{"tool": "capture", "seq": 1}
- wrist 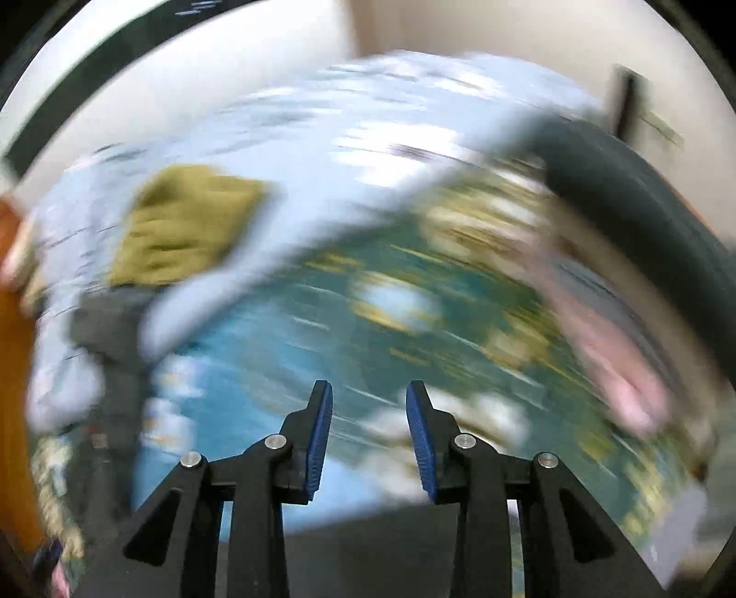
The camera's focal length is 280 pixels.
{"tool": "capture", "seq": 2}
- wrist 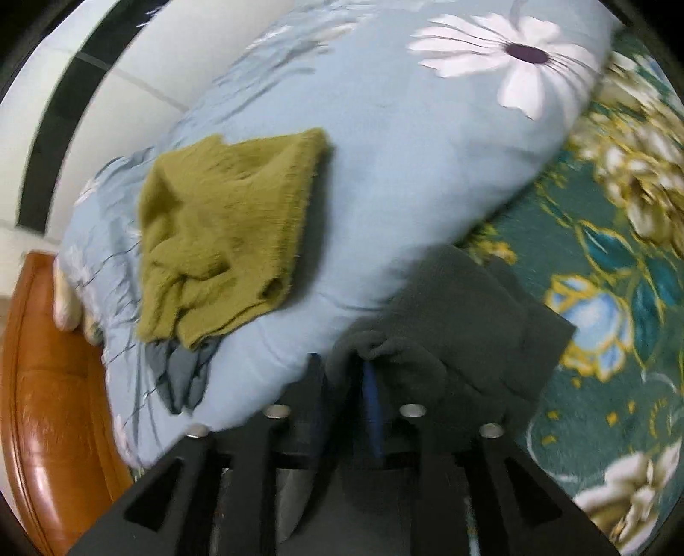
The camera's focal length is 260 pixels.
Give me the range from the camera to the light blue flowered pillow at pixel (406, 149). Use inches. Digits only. 6.6
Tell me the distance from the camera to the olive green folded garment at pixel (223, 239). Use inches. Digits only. 6.9
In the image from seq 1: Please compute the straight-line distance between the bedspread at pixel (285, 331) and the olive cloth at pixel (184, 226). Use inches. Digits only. 10.0
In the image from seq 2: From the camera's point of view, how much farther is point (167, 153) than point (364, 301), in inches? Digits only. 1.4
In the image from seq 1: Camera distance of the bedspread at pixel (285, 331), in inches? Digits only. 12.5
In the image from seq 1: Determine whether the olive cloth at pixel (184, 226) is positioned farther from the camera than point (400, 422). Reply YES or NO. YES
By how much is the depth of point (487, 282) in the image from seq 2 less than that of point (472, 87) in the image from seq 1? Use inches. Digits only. 12.1
